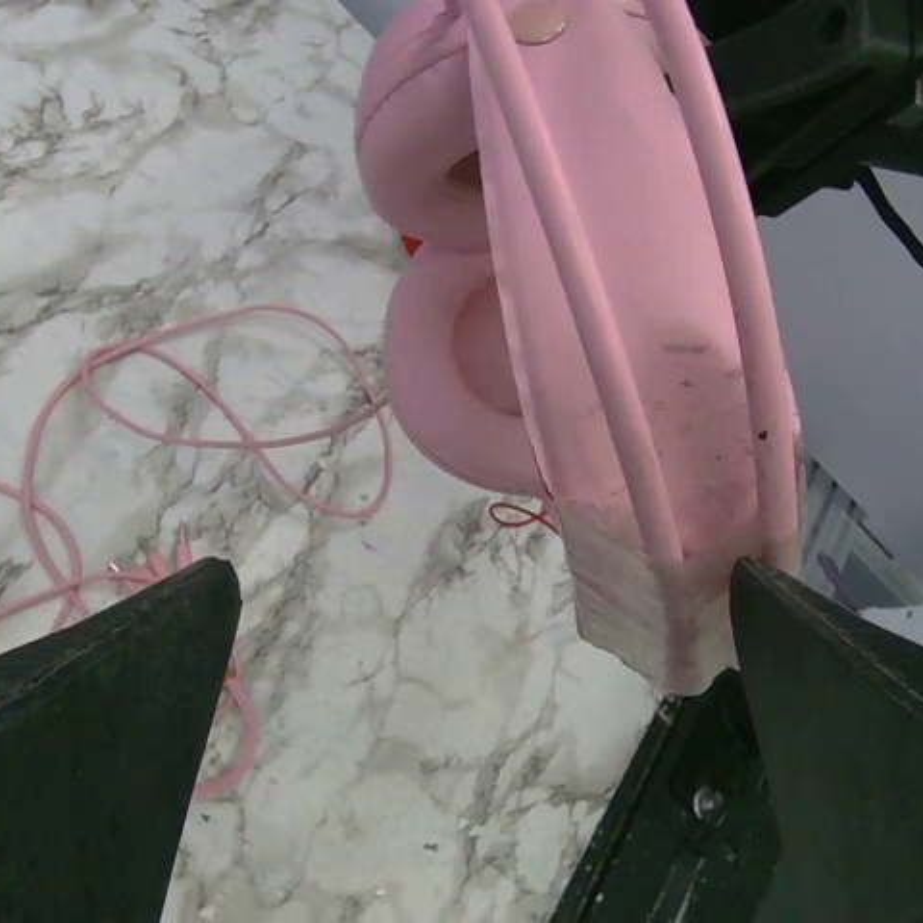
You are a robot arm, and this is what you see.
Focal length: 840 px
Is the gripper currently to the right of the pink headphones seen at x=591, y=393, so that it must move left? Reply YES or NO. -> NO
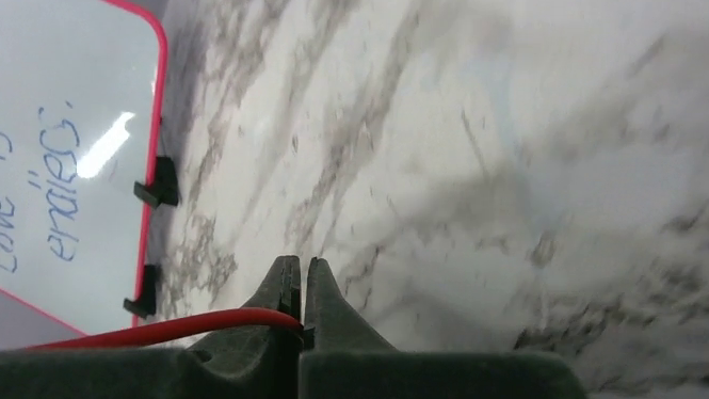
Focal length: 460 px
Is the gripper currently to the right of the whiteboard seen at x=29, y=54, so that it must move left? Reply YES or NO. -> YES
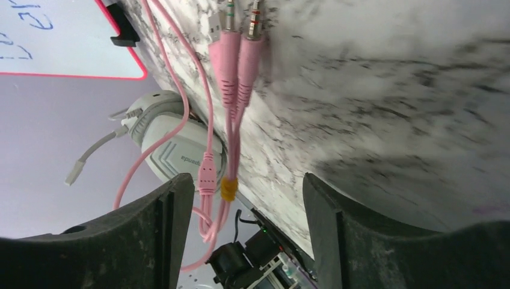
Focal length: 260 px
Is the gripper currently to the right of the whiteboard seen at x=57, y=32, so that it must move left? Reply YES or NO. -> YES
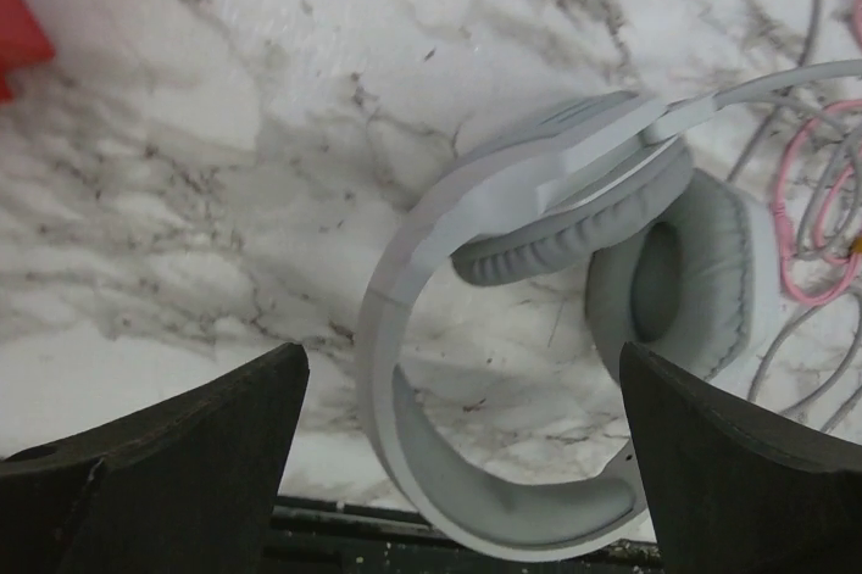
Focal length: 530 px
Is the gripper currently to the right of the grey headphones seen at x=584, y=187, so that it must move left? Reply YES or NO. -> NO
